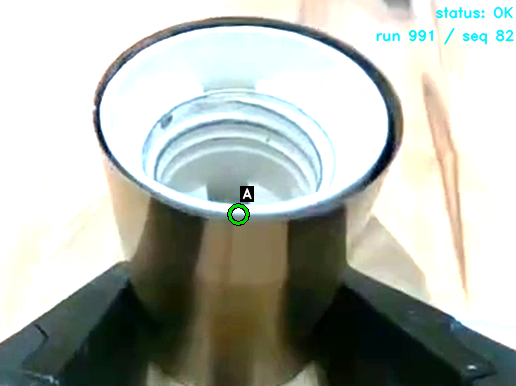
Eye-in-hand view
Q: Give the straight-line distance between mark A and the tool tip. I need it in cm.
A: 5.2
